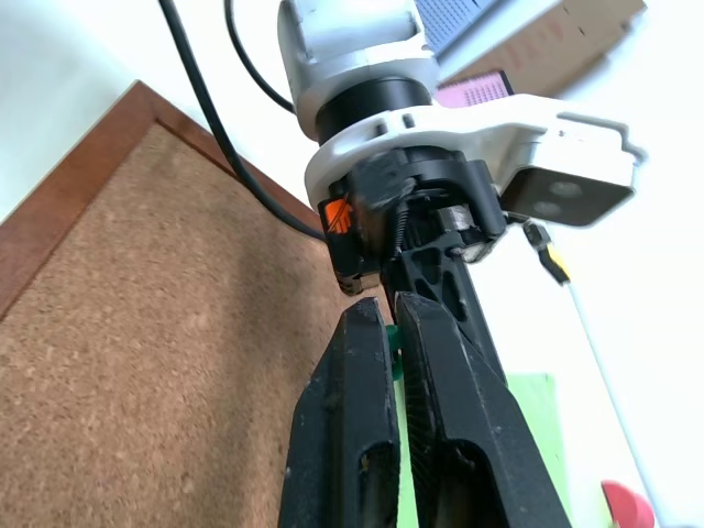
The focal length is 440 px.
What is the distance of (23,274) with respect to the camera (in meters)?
0.142

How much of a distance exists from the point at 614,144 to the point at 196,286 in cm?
16.9

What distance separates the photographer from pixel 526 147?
0.467ft

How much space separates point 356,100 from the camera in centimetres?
15.2

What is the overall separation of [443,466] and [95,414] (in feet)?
0.410

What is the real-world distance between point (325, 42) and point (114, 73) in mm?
133

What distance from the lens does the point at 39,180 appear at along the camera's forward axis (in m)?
0.163

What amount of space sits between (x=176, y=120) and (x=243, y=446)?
0.170 metres

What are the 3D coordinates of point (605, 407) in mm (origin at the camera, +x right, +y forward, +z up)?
(335, 558, -186)

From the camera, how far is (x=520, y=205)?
0.523ft

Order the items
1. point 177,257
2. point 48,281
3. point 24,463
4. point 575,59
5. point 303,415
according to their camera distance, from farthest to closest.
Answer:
point 575,59 > point 177,257 > point 48,281 > point 24,463 > point 303,415

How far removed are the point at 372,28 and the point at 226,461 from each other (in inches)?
6.66

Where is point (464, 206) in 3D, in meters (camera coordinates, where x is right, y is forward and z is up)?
(0.036, 0.133, 0.018)

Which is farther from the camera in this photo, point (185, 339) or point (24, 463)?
point (185, 339)

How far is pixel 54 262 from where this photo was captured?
0.151m

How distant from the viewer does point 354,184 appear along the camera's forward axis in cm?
13.4

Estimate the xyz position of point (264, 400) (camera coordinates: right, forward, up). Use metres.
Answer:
(-0.036, 0.191, -0.060)

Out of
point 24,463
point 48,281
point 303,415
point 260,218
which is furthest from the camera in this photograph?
point 260,218

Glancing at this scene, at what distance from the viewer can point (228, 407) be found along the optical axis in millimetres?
176

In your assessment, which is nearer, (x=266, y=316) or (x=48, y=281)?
(x=48, y=281)

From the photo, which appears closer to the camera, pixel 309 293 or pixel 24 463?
pixel 24 463

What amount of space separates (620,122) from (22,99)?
229 millimetres

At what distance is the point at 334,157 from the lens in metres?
0.141
